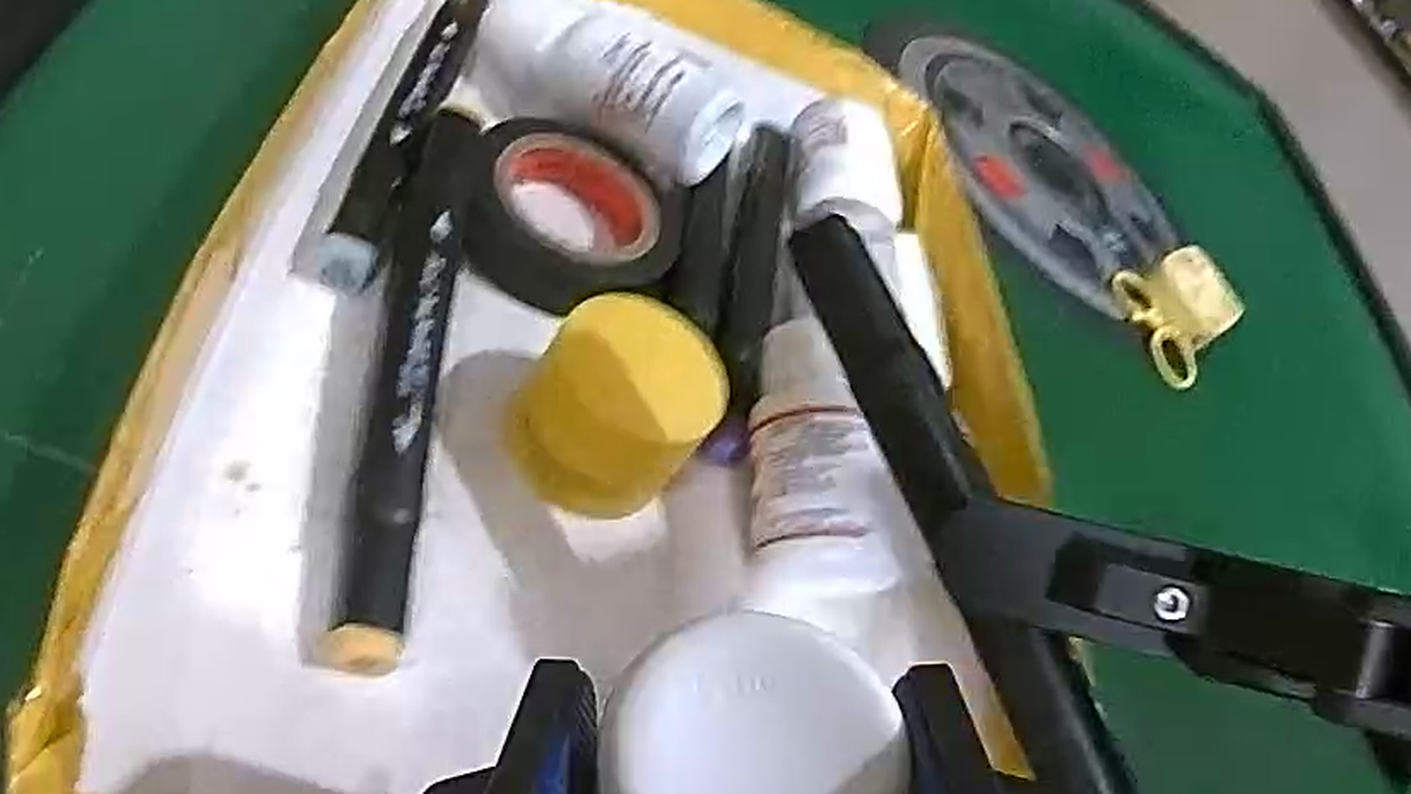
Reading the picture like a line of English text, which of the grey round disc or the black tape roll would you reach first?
the black tape roll

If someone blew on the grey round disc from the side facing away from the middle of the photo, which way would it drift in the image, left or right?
left

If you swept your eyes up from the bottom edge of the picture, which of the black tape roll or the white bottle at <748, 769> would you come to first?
the white bottle

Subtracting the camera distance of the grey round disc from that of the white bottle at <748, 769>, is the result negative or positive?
negative

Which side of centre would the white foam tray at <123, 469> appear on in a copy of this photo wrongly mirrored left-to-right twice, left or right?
left

